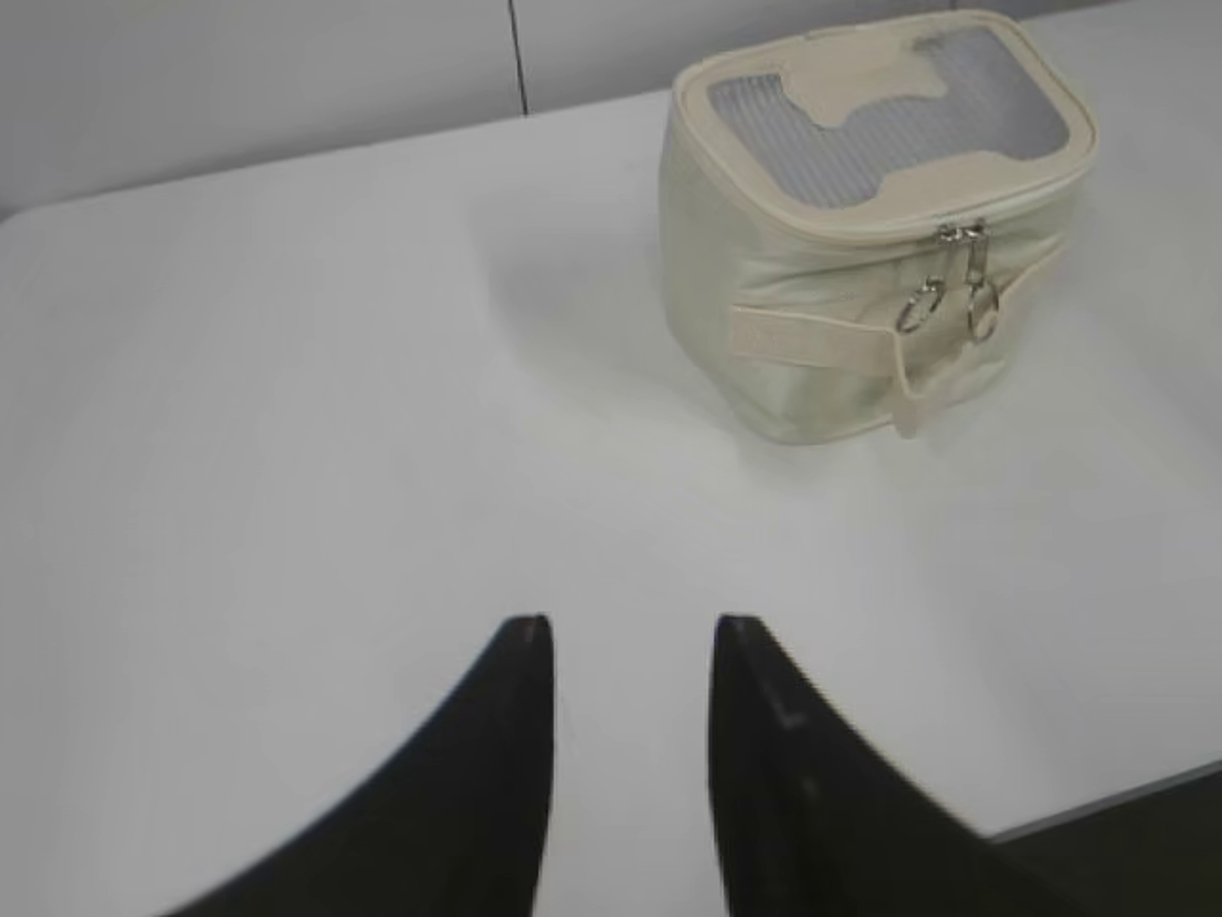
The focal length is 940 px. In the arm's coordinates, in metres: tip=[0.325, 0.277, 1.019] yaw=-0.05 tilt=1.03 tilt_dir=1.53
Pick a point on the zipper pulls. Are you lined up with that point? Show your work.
Zipper pulls: at (980, 256)
Where the gripper would land if lowered vertically: below the image
Gap right in the image ≈ 0.145 m
Gap up in the image ≈ 0.250 m
Image right, in the arm's axes = (cos(yaw), sin(yaw)) = (cos(-0.05), sin(-0.05)) = (0.999, -0.050)
Image up, in the arm's axes = (-sin(yaw), cos(yaw)) = (0.050, 0.999)
Move = gap right × image right + gap up × image up = 0.145 × (0.999, -0.050) + 0.250 × (0.050, 0.999) = (0.157, 0.242) m
New position = tip + move = (0.325, 0.277) + (0.157, 0.242) = (0.482, 0.519) m
Distance to move = √(0.157² + 0.242²) = 0.288 m
Lined up (within 0.02 m)? 0.288 ≥ 0.02, so no
